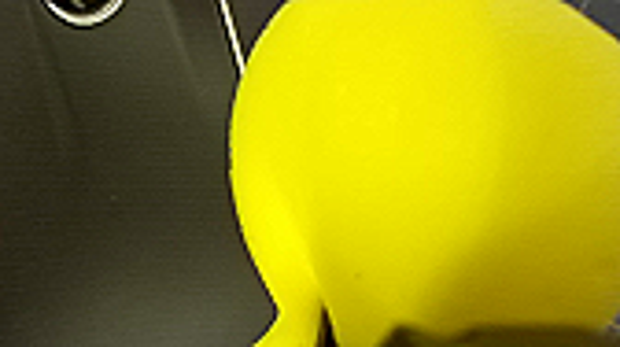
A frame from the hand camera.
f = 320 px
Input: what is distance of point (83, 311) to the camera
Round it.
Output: Close to 16cm.
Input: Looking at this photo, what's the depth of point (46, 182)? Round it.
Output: It's roughly 16cm from the lens.
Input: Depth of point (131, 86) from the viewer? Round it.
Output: That's 14cm.
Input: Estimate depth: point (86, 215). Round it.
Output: Approximately 15cm.
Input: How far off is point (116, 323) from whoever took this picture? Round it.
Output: The camera is 15cm from point (116, 323).
